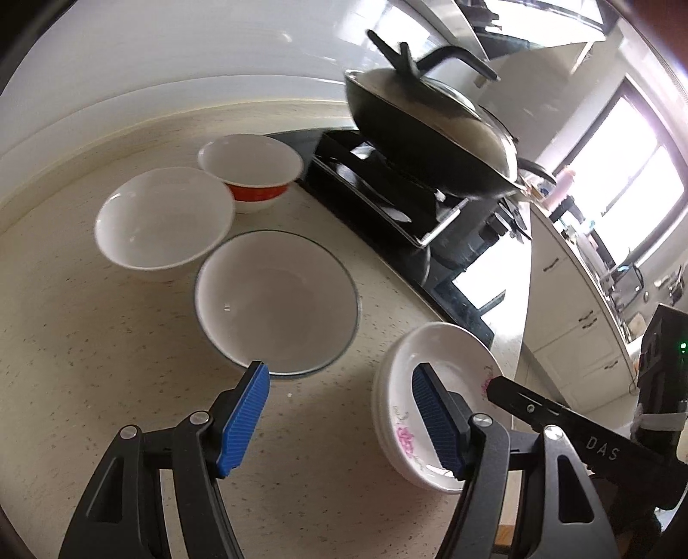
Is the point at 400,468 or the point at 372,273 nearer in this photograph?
the point at 400,468

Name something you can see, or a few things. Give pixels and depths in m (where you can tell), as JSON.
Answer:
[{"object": "plain white bowl", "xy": [164, 219], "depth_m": 0.192}, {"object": "lidded wok", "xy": [430, 129], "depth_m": 0.210}, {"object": "dark-rimmed white bowl", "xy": [275, 301], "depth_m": 0.204}, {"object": "white wall", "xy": [172, 65]}, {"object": "red-banded bowl", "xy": [254, 168], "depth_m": 0.258}]

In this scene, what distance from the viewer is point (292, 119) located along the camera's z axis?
0.432 meters

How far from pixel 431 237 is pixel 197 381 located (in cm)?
32.9

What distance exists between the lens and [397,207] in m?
0.336

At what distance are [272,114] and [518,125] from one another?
142.7 centimetres

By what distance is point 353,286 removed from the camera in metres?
0.187

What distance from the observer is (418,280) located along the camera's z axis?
30.3 centimetres

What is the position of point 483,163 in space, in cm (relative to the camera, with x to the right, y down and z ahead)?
(14.6, -13.4, 21.7)

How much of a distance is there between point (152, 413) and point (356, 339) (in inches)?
7.12

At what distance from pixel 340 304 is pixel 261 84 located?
40.9cm

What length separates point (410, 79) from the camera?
22.1 centimetres

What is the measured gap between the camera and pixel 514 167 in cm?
26.5

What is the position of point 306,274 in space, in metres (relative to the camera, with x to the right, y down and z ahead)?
(-0.025, -0.016, 0.203)

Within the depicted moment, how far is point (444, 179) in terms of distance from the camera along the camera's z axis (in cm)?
26.9

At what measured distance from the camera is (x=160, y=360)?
15.9cm

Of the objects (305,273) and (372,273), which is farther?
(372,273)

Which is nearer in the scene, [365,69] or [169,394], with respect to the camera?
[169,394]
